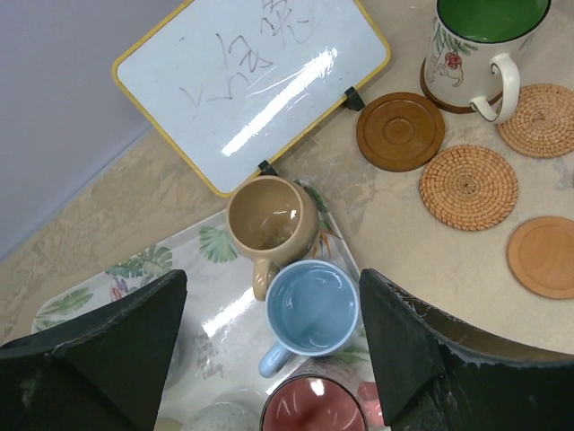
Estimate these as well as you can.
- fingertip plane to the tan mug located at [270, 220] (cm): 22
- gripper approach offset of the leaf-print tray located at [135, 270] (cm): 19
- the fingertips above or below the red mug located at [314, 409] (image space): above
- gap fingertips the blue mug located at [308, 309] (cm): 27
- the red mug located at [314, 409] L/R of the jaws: right
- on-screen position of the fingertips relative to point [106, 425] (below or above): above
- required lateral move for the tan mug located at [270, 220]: left
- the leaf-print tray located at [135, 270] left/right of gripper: left
